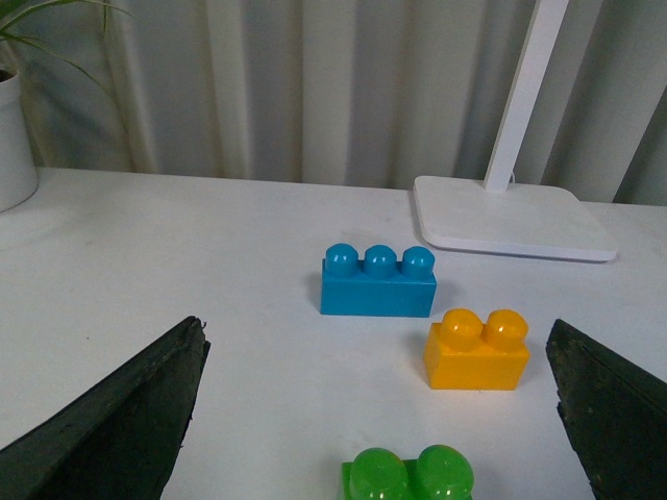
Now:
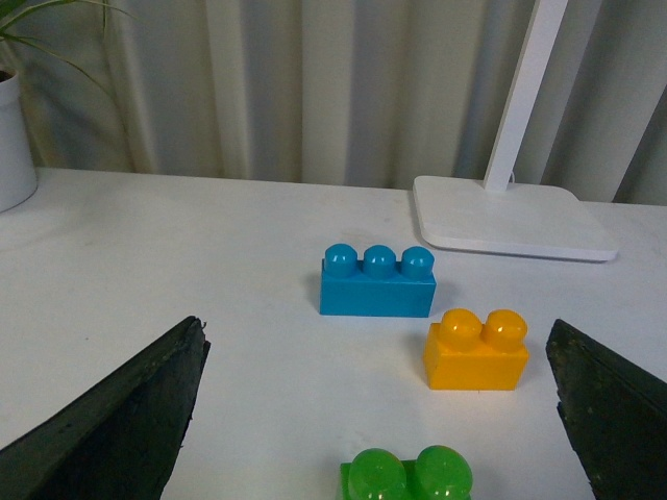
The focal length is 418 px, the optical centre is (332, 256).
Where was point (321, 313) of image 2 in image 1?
[322, 312]
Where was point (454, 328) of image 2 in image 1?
[455, 328]
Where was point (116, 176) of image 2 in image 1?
[116, 176]
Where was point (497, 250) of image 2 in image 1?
[498, 250]
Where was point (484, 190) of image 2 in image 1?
[484, 190]
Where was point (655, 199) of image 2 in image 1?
[654, 200]
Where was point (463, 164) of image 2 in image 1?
[463, 164]
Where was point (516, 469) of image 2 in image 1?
[517, 468]
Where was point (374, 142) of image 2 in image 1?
[375, 142]
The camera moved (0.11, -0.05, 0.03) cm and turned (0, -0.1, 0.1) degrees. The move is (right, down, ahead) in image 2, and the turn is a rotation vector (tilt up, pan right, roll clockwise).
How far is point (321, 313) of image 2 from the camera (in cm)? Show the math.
Match in image 1: (322, 312)
Lens distortion: small
Corrected for the turn = (322, 312) rotated by (0, 0.1, -0.1) degrees = (323, 312)
Shift in x = 323 - 321 = 2 px, too small to triangulate
Estimated depth: about 36.1 cm
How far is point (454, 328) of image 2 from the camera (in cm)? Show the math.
Match in image 1: (455, 328)
Lens distortion: small
Corrected for the turn = (455, 328) rotated by (0, 0.1, -0.1) degrees = (456, 328)
Shift in x = 456 - 454 = 2 px, too small to triangulate
Estimated depth: about 27.9 cm
